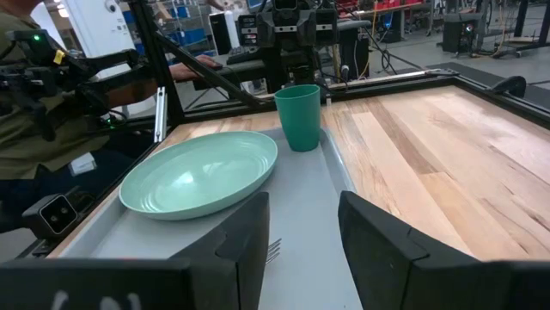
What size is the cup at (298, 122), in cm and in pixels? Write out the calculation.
Real span ≈ 12.4 cm
Edge pixels: (296, 86), (301, 151)
Apparent span = √((301 − 296)² + (151 − 86)²) = 65 px
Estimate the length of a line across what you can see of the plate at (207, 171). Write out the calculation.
Real span ≈ 24.1 cm
Edge pixels: (122, 202), (277, 151)
Apparent span = √((277 − 122)² + (202 − 151)²) = 163 px
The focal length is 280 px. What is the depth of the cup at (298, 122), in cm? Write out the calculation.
Depth = focal length × real span ÷ apparent span = 280 × 12.4 ÷ 65 = 53.4 cm
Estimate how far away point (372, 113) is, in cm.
61.5
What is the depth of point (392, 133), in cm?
51.2
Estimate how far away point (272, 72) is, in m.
1.10
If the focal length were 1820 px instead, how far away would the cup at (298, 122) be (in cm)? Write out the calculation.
Depth = focal length × real span ÷ apparent span = 1820 × 12.4 ÷ 65 = 347.2 cm
